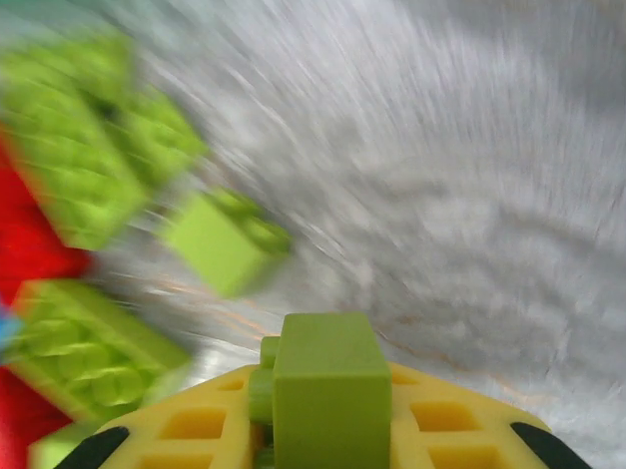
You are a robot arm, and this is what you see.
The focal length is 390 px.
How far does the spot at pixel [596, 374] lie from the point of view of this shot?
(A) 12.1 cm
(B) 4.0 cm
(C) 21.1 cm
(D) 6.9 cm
A
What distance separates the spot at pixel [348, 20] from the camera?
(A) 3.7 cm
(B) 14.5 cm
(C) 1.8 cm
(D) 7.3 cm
B
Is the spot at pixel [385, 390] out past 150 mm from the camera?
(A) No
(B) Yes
A
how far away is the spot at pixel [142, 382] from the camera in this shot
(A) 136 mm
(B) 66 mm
A
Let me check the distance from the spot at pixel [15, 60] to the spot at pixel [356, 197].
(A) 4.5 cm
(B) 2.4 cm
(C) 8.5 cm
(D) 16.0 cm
D
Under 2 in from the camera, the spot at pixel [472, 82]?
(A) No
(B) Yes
A
